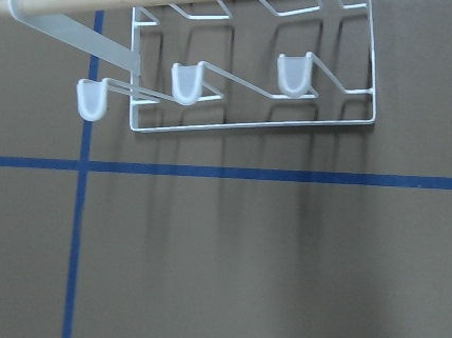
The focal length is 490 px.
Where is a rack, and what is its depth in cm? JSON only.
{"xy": [198, 82], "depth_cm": 29.8}
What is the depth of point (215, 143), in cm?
45.5
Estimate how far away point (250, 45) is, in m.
0.460
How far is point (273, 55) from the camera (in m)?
0.455
